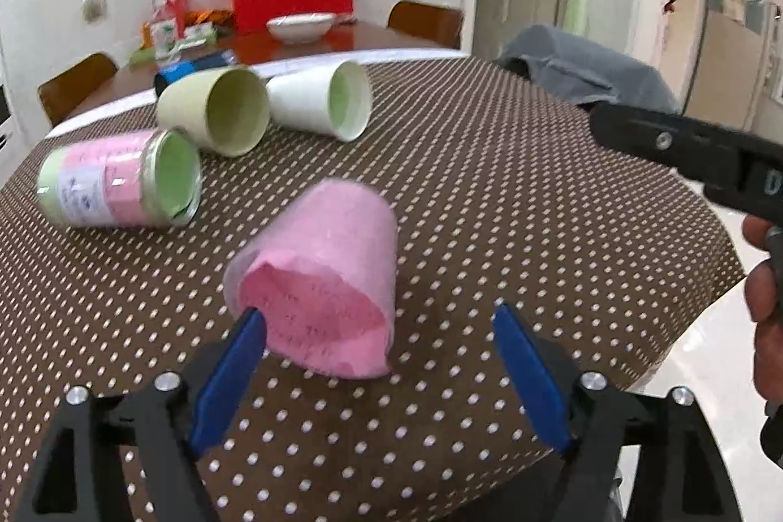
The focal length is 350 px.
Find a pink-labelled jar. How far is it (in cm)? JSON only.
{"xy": [121, 178], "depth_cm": 17.6}
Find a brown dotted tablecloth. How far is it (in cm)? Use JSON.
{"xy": [488, 202], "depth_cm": 25.4}
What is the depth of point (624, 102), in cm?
55.0
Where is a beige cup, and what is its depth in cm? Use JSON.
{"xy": [214, 111], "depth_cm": 29.5}
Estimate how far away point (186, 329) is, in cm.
15.7
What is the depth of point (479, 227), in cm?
23.3
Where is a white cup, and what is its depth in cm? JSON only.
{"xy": [321, 100], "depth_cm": 27.7}
